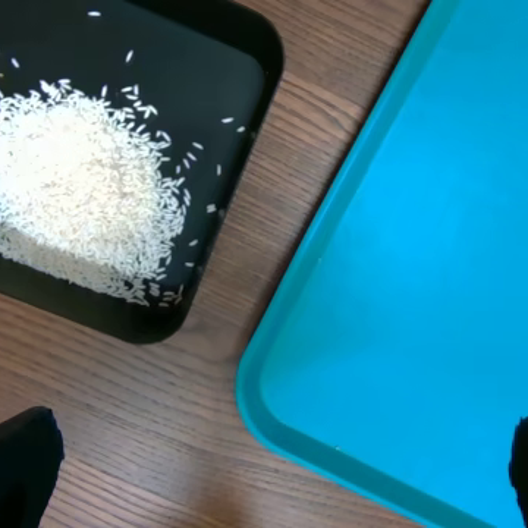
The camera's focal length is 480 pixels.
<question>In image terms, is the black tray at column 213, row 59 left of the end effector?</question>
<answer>Yep.</answer>
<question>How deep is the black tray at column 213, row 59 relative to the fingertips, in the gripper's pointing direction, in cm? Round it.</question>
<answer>24 cm ahead.</answer>
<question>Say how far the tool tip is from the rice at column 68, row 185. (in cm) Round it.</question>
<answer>Something like 25 cm.</answer>
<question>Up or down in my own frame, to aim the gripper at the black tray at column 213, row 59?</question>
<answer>Move up.</answer>
